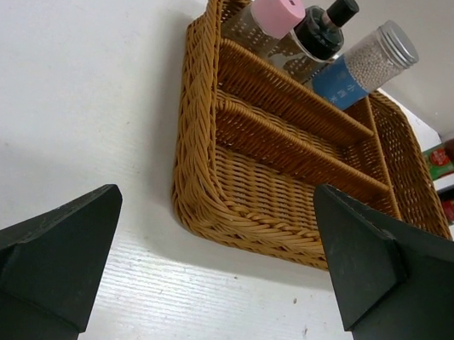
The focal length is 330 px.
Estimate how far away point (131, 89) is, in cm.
30.9
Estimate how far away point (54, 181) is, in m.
0.231
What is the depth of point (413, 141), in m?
0.521
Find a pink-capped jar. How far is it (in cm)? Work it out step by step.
Pixel: (271, 16)
Edges: (249, 5), (282, 38)
Span in pixels = √((282 − 249)² + (38 − 5)²) = 47 px
True span ≈ 4.7 cm
Depth = focal length × true span ÷ span in pixels = 330 × 4.7 ÷ 47 = 33.0 cm
